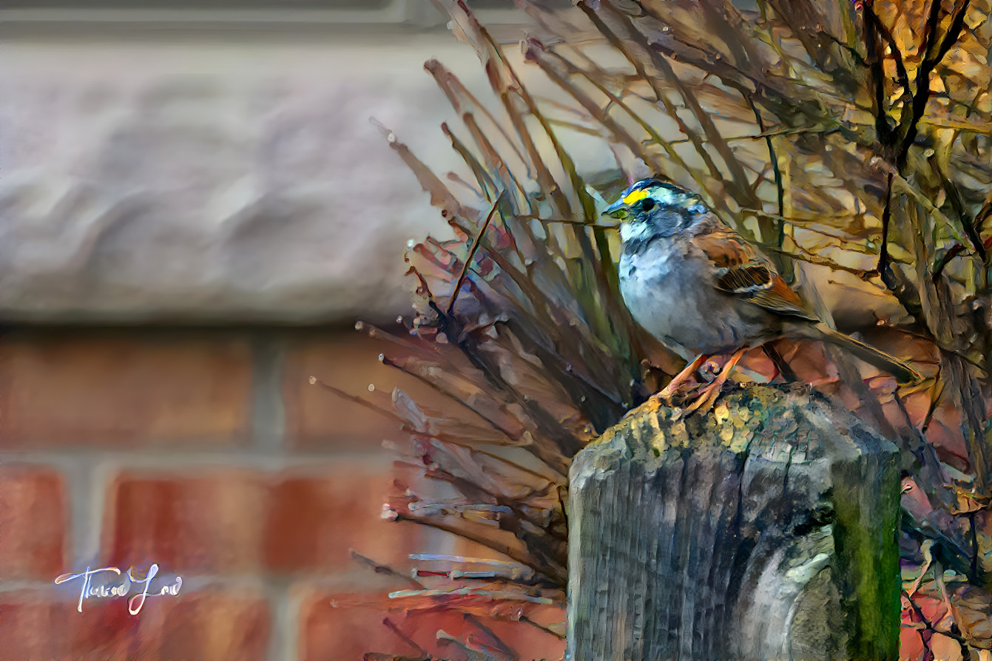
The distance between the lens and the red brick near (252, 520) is 84 cm.
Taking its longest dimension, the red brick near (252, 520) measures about 20 cm.
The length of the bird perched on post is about 17 cm.
